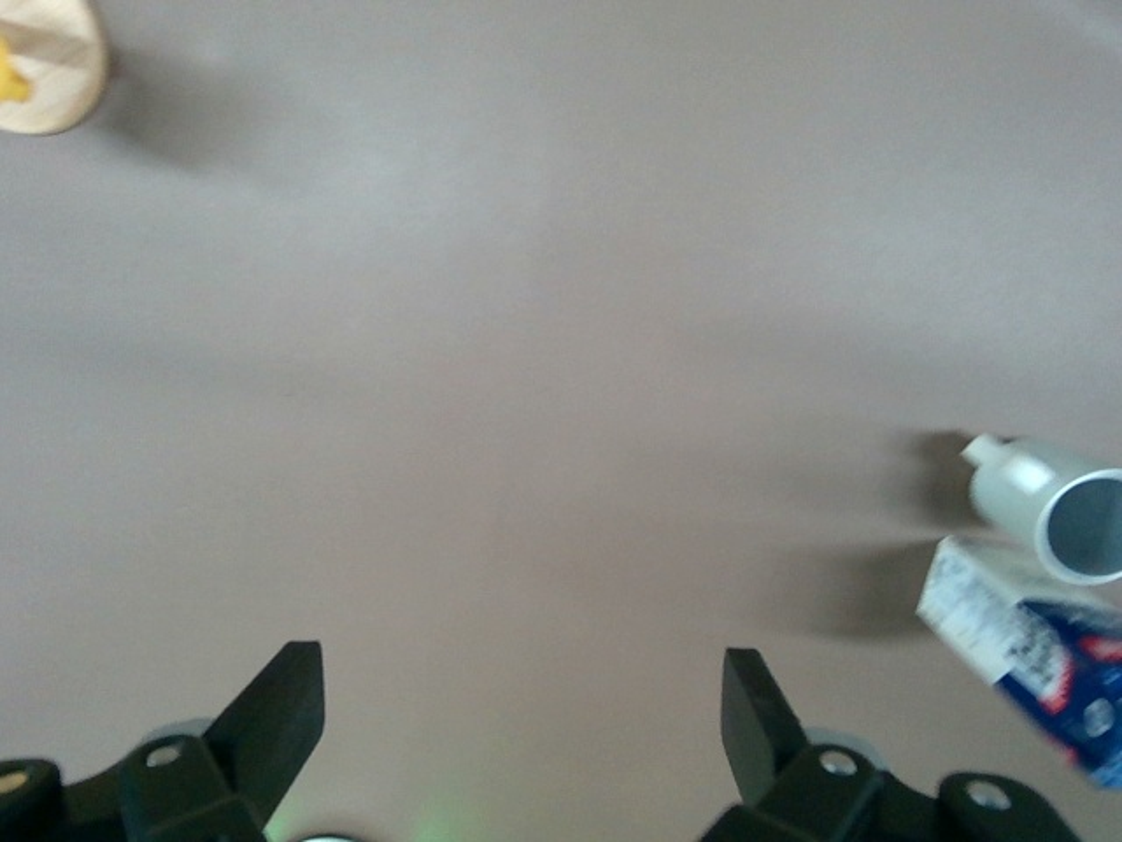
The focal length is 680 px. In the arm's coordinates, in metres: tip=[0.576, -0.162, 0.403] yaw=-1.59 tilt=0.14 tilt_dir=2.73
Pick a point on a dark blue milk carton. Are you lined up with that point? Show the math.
Dark blue milk carton: at (1038, 635)
Going straight down, the gripper lands at: (580, 398)
Offset right in the picture ≈ 0.313 m
Offset up in the picture ≈ -0.144 m
Picture right, in the arm's axes = (cos(yaw), sin(yaw)) = (cos(-1.59), sin(-1.59)) = (-0.019, -1.000)
Picture up, in the arm's axes = (-sin(yaw), cos(yaw)) = (1.000, -0.019)
Move = offset right · picture right + offset up · picture up = 0.313 · (-0.019, -1.000) + (-0.144) · (1.000, -0.019) = (-0.150, -0.310) m
Goal = tip + move = (0.576, -0.162) + (-0.150, -0.310) = (0.426, -0.472) m
Length of the move = √((-0.150)² + (-0.310)²) = 0.344 m
Lined up (within 0.02 m)? 0.344 ≥ 0.02, so no
